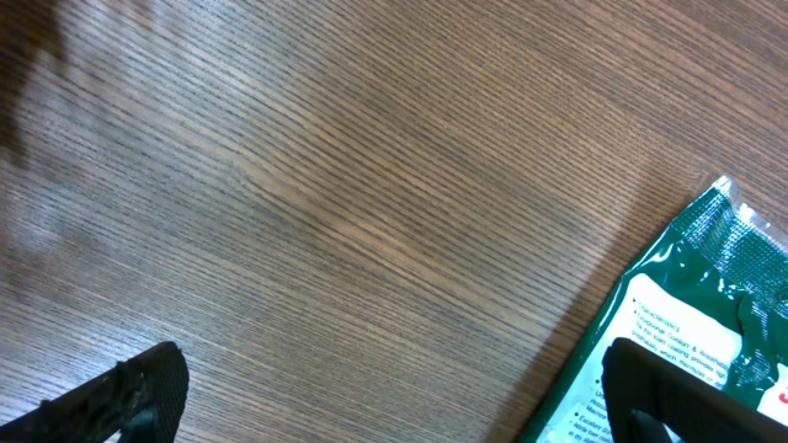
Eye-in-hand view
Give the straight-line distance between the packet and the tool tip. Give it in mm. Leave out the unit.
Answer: 149
